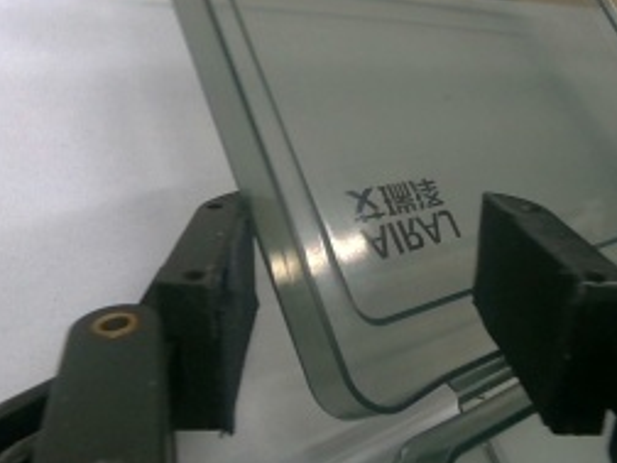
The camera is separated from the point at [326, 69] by 16.4cm.
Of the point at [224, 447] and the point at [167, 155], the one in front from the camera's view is the point at [224, 447].
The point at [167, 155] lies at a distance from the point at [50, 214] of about 3.0cm.
